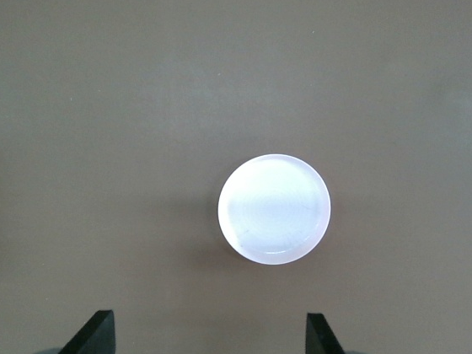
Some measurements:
how wide the white round dish is? I need it in centimetres.
18.5cm or so.
How far away does the white round dish sit from the point where this was shot? I need it in centimetres.
Somewhere near 54.4cm.
